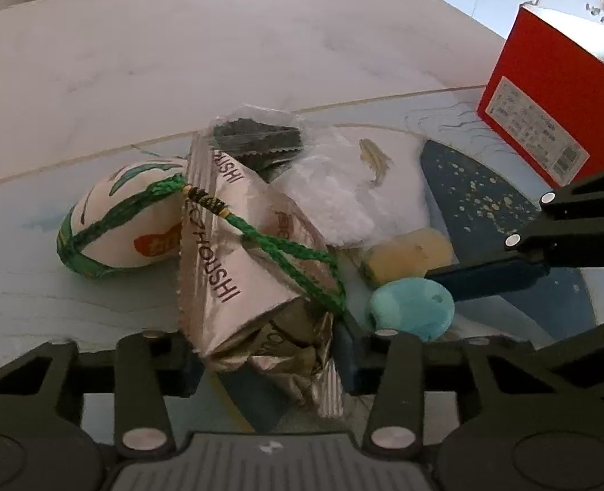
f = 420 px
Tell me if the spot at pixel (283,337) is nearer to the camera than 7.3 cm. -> No.
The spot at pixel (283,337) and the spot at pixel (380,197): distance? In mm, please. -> 142 mm.
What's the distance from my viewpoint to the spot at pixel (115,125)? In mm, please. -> 246 mm.
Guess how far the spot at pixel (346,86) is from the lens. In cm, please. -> 32.8 cm.
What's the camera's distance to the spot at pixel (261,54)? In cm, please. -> 33.6 cm.
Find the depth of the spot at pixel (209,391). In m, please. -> 0.161 m.
